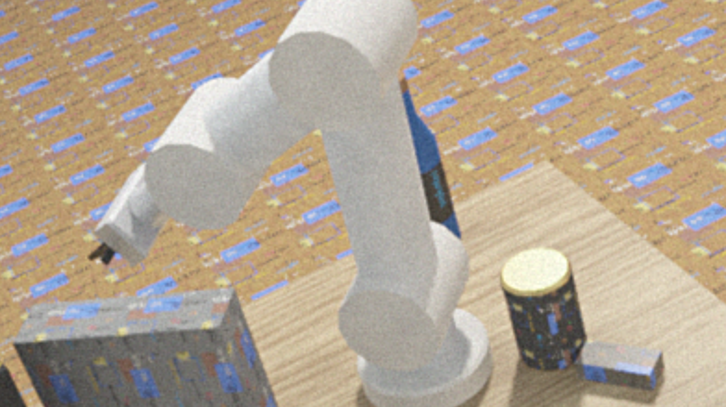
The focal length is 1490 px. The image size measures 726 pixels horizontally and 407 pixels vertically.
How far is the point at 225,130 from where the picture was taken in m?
1.449

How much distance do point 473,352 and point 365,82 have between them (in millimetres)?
371

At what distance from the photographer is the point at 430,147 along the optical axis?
170.5 cm

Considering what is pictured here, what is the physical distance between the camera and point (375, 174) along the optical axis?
141.2 centimetres

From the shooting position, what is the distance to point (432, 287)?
1.494m

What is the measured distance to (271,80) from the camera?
1355 mm

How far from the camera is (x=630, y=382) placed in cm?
150.3

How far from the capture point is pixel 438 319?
1484 millimetres

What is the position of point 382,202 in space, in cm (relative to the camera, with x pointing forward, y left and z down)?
(143.0, -1.9, -0.1)

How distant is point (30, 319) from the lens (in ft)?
4.559

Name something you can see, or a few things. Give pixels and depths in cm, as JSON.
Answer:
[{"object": "can", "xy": [543, 309], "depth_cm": 150.7}]

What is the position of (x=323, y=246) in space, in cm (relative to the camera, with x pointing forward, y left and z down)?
(299.4, 8.0, 8.7)

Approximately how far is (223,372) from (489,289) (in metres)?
0.449
